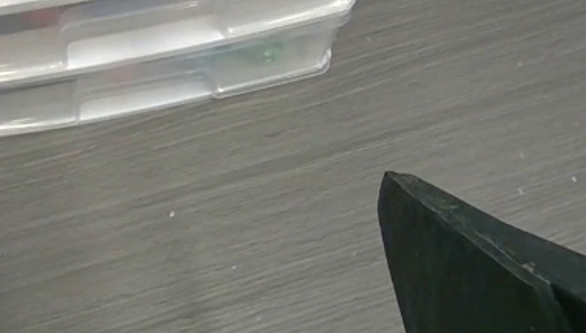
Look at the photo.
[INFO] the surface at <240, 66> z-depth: 37.9 centimeters.
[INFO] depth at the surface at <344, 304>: 38.3 centimeters.
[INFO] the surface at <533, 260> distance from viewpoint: 9.9 centimeters.
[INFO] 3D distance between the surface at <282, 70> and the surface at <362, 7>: 8.0 centimeters.
